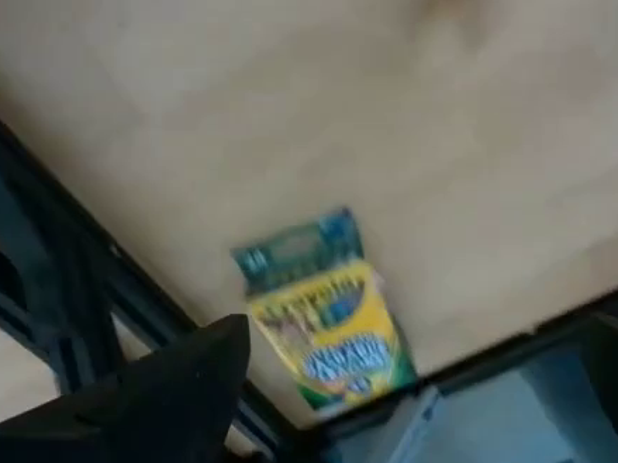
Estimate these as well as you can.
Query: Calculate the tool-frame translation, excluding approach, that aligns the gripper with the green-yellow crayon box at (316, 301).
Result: You'd move 40 millimetres left and 55 millimetres down.
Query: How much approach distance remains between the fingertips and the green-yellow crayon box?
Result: 135 millimetres.
